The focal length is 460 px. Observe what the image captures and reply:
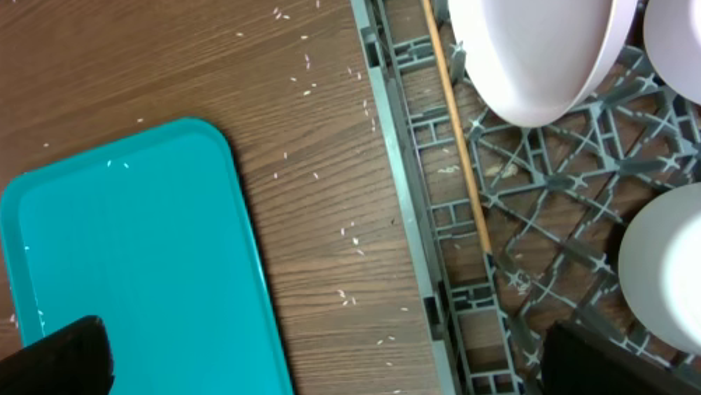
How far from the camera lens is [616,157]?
14.13 inches

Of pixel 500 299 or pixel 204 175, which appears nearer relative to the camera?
pixel 500 299

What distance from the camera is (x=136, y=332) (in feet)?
1.552

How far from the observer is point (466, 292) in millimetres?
388

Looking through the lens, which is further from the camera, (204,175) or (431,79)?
(204,175)

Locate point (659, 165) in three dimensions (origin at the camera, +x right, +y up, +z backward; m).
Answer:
(0.232, 0.024, -0.351)

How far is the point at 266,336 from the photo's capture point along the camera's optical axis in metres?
0.442

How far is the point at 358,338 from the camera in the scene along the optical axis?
0.425m

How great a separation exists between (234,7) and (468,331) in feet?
1.226

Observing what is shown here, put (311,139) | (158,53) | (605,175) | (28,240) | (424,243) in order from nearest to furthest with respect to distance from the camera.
1. (424,243)
2. (605,175)
3. (311,139)
4. (158,53)
5. (28,240)

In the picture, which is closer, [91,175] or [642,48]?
[642,48]

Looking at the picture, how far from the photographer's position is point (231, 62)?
1.451ft

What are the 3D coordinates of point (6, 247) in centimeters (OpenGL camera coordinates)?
(-38.9, -5.6, -49.1)

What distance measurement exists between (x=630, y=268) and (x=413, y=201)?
0.151m

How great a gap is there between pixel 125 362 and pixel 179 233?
0.507 feet

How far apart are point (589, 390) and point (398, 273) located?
1.095ft

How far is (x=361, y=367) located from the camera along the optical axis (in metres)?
0.425

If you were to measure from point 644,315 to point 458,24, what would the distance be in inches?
9.59

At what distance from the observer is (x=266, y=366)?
1.454 ft

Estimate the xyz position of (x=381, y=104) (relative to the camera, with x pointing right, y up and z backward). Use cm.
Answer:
(2.1, 6.4, -30.9)

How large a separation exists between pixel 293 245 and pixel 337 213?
0.054m

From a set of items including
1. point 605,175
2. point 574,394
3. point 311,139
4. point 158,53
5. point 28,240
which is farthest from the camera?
point 28,240

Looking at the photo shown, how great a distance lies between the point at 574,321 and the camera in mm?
377
